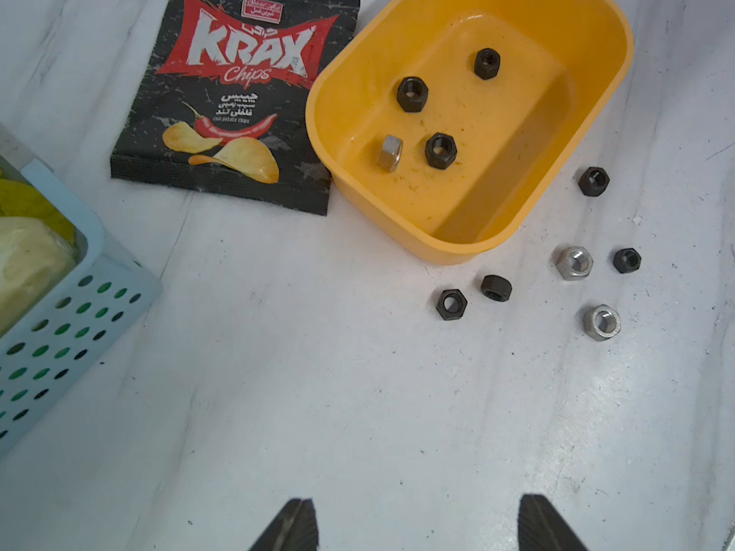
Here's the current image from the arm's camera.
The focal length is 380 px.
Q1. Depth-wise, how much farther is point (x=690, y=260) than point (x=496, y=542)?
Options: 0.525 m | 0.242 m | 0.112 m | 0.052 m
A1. 0.052 m

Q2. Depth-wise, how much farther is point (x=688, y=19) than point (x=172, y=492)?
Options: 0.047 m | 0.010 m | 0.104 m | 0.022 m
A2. 0.104 m

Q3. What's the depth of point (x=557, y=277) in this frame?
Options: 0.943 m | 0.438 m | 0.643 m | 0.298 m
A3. 0.298 m

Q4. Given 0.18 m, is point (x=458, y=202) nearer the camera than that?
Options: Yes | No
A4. No

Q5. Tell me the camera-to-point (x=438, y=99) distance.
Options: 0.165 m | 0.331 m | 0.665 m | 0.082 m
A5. 0.331 m

